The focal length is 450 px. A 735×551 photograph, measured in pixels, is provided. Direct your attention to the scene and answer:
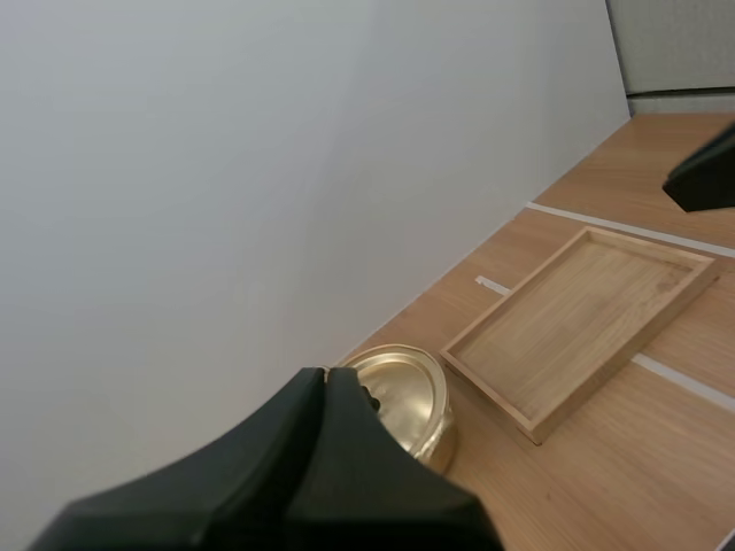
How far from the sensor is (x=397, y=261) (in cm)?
65.4

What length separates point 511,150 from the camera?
0.68 m

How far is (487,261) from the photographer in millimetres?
668

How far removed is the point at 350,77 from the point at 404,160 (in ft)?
0.42

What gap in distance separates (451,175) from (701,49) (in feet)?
1.30

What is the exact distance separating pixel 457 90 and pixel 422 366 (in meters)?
0.38

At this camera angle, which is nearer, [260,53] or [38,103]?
[38,103]

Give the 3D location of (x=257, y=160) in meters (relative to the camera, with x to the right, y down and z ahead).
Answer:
(-0.137, -0.133, 0.519)

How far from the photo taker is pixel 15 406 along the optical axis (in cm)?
49.1

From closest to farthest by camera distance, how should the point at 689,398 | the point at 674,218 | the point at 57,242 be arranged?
the point at 689,398, the point at 57,242, the point at 674,218

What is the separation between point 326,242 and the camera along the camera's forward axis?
0.59 meters

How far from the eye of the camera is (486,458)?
0.43 metres

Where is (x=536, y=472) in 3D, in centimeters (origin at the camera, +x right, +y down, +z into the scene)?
(14.6, 17.9, 40.1)

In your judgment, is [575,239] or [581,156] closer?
[575,239]

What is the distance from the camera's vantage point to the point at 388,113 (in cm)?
57.2

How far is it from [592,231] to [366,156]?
0.30 metres

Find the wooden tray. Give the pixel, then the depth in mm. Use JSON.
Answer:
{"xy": [580, 325], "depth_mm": 489}

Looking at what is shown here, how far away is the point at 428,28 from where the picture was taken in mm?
558

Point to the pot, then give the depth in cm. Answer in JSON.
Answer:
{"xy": [402, 400], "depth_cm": 44.6}
